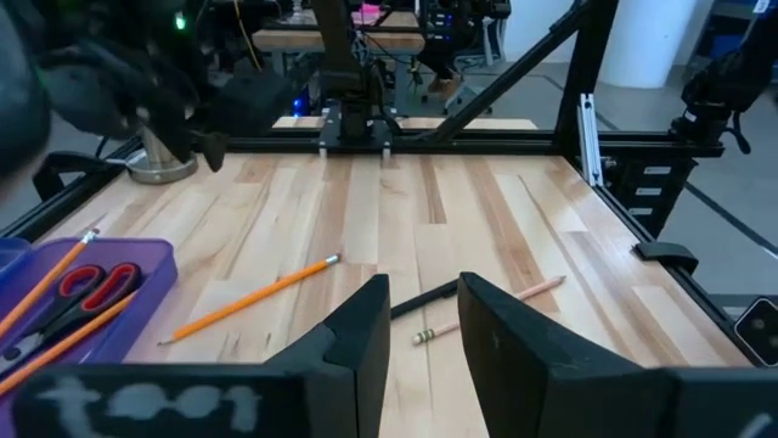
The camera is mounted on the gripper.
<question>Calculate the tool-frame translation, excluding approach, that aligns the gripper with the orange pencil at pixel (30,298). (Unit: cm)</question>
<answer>left by 33.6, down by 12.8</answer>
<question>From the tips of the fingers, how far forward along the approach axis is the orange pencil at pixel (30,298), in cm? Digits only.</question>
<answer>20.9</answer>
